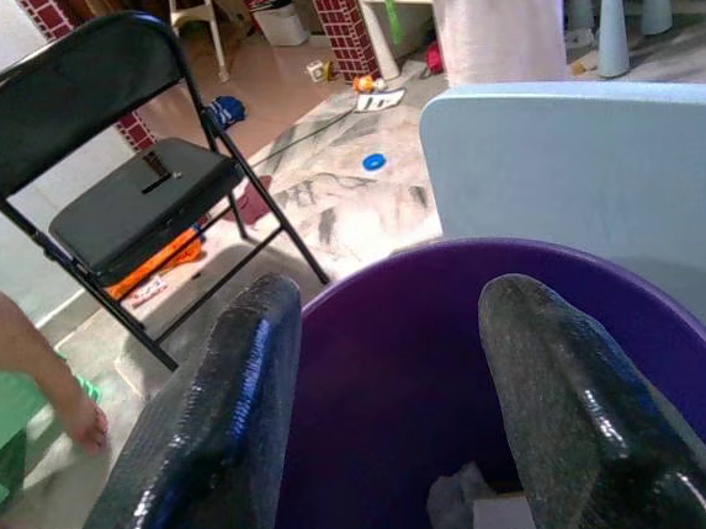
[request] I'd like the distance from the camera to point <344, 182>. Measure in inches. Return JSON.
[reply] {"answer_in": 60.8}
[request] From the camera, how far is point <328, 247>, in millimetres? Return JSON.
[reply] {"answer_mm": 1349}
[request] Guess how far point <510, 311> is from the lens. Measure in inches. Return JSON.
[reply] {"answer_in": 3.4}
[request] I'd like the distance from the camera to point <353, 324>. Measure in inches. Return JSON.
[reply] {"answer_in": 14.2}
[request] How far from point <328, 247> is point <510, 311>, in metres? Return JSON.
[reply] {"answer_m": 1.266}
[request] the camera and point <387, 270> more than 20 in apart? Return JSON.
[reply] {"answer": false}
